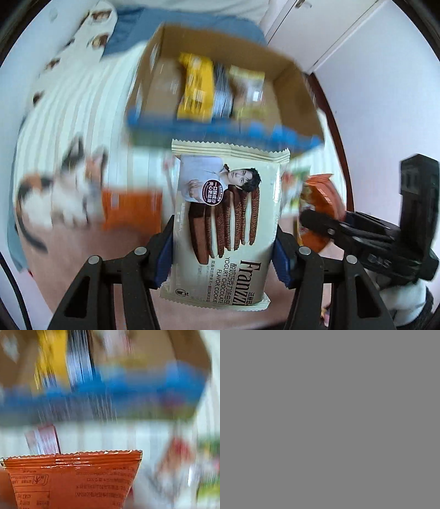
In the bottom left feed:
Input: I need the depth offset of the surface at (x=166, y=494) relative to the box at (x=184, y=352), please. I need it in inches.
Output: -1.7
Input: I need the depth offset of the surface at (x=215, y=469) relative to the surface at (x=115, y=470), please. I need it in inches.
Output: 5.6
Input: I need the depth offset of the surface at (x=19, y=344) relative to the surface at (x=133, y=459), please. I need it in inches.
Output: 10.6
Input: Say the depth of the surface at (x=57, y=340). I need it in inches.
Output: 13.3
